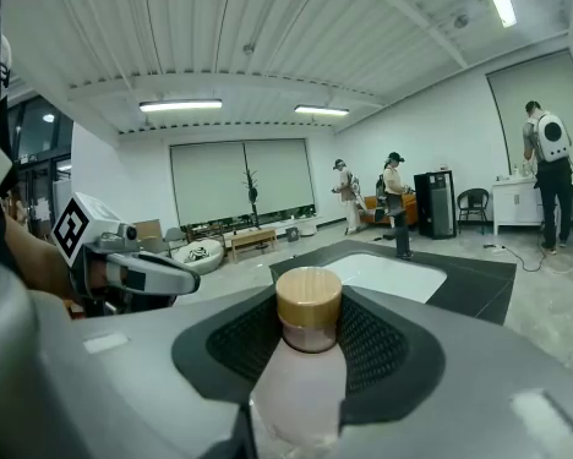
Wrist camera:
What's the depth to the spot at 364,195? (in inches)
I'd say 179.9 in.
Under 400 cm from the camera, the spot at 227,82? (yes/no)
Yes
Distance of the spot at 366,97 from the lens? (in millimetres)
Somewhere near 2855 mm.
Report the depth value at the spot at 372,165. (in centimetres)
Close to 404.3 cm.
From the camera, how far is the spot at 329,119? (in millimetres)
I'd say 4249 mm.
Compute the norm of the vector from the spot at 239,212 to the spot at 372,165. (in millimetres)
3476 mm or so.
